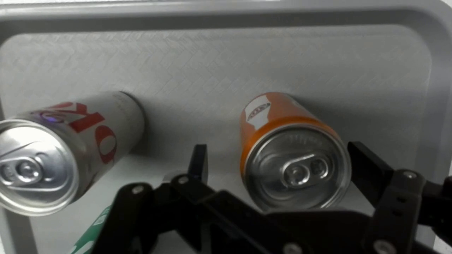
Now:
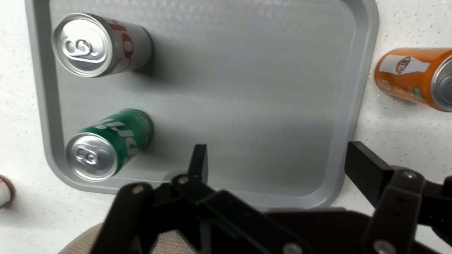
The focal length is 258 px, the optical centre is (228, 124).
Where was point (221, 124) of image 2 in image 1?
hidden
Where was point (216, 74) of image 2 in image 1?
[236, 144]
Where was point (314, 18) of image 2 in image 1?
[369, 56]
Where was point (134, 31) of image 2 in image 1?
[114, 110]
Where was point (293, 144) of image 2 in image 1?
hidden
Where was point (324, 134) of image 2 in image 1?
hidden
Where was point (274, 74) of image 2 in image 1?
hidden
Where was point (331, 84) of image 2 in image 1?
[399, 141]
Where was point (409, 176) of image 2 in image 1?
on the gripper
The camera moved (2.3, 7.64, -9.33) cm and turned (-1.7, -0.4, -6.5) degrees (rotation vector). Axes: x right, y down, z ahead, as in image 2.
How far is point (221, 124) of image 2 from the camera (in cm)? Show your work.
Same point in image 1: hidden, so can't triangulate
Depth ≈ 34.9 cm
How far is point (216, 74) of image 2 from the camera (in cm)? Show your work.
Same point in image 1: (236, 144)
Lens distortion: small
With the camera's turn undone = (236, 144) rotated by (1.7, 0.4, 6.5) degrees = (236, 137)
Shift in y = 137 − 74 = 63 px
Pixels from centre = 137 − 124 = 13 px
Depth = (focal length × move down − pixels from centre × move ahead) / shift = (258 × 7.64 − 13 × (-9.33)) / 63 = (1971.12 − (-121.29)) / 63 = 2092.41 / 63 = 33.2 cm
